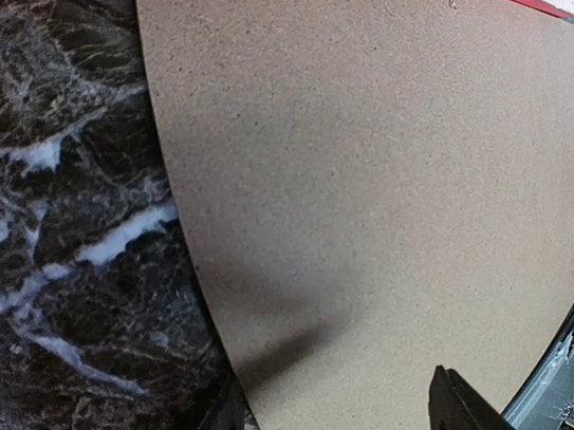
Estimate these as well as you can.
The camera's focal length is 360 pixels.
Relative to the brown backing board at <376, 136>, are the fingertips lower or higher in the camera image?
lower

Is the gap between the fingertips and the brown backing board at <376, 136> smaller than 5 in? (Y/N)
Y

